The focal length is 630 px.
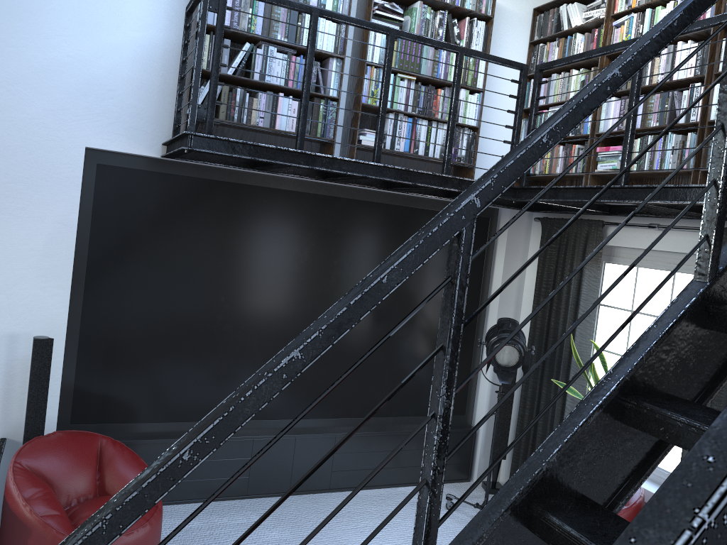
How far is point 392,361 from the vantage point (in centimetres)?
522

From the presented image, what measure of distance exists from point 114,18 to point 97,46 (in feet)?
0.71

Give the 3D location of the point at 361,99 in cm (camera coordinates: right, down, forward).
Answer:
(-2, -105, 447)

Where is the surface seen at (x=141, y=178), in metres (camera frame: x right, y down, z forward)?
(-1.51, -0.47, 4.29)

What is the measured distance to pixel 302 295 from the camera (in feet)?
15.9

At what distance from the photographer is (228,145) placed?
11.5 ft

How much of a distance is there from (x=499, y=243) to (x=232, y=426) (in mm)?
4947

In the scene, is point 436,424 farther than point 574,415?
No

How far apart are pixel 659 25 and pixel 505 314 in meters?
4.62

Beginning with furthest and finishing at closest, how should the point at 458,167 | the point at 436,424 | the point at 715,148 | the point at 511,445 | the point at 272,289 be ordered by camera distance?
the point at 458,167
the point at 272,289
the point at 715,148
the point at 511,445
the point at 436,424

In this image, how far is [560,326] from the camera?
16.2ft

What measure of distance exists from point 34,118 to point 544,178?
12.4 ft

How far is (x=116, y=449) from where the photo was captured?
382 centimetres

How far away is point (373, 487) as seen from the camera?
5144 millimetres

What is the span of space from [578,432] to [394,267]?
1.49 feet

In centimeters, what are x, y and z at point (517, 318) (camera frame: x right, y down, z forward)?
(137, 63, 558)

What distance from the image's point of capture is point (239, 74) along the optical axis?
13.6 ft

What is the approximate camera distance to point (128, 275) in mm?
4308

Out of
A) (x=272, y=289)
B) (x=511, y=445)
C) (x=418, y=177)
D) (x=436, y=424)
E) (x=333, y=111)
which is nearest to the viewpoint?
(x=436, y=424)

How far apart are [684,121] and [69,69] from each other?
153 inches

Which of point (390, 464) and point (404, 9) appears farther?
point (390, 464)

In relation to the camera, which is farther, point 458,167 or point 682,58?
point 458,167

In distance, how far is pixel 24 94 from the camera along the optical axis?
3863mm
